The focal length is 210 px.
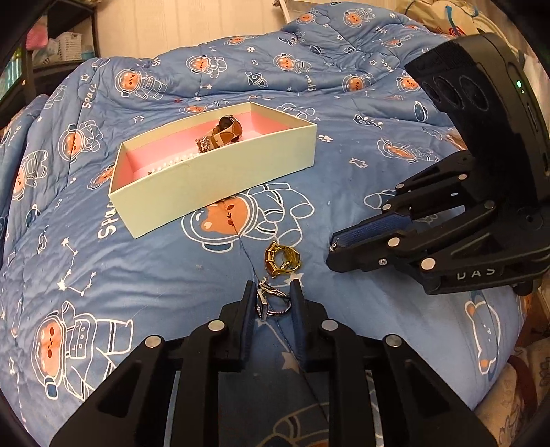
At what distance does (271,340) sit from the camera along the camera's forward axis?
0.319 feet

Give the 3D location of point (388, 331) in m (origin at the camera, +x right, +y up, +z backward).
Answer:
(0.062, -0.054, -0.093)

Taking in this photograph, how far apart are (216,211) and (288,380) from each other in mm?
139

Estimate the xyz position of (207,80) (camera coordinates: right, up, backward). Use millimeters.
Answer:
(-166, 373, -402)

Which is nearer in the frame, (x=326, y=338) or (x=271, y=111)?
(x=326, y=338)

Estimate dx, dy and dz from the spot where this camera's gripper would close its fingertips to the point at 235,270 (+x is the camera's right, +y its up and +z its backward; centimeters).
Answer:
(-2.4, 1.0, 0.0)

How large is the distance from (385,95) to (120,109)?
0.648m

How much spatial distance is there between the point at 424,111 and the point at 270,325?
0.519 m

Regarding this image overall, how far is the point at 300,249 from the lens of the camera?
14.1cm

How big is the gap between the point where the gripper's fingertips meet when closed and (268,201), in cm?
7.6

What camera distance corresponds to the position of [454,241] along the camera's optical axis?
0.075 metres

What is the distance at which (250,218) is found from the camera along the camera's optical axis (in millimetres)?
165

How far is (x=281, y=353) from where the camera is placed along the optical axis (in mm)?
92

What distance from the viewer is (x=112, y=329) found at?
0.306 feet

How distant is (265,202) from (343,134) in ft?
0.603

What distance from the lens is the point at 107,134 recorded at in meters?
0.295

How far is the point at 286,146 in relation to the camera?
18.4 cm

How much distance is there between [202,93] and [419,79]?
502 millimetres

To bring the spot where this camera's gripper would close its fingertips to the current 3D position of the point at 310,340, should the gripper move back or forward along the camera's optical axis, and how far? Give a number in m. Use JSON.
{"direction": "back", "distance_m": 0.057}

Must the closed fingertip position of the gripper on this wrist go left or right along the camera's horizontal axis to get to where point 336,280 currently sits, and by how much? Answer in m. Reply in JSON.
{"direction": "right", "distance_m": 0.038}

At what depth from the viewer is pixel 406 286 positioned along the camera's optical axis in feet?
0.362

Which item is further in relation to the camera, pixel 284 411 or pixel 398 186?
pixel 398 186

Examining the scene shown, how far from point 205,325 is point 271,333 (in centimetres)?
3.9

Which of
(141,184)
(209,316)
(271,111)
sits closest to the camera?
(209,316)

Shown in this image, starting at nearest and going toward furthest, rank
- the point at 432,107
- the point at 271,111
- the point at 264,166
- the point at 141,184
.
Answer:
the point at 141,184 → the point at 264,166 → the point at 271,111 → the point at 432,107

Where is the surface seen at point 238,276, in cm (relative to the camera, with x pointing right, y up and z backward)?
(-2.2, -2.8, -12.7)
